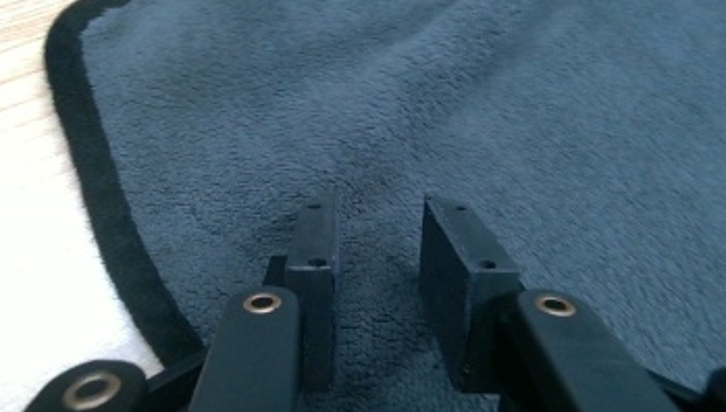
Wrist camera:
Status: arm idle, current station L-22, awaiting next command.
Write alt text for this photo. An open black gripper above a fluffy blue-grey cloth with a dark edge.
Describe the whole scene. A plush blue-grey cloth with a dark border lies over a pale surface that looks like light wood in the upper left. The two dark jaws of a gripper reach in from the bottom of the view, held apart with nothing between them but the cloth beneath.
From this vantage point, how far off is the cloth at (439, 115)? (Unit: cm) 14.3 cm
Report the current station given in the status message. The current station is L-22.
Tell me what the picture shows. The picture shows a gripper's two dark jaws, open and empty, over a soft blue-grey cloth with dark trim.
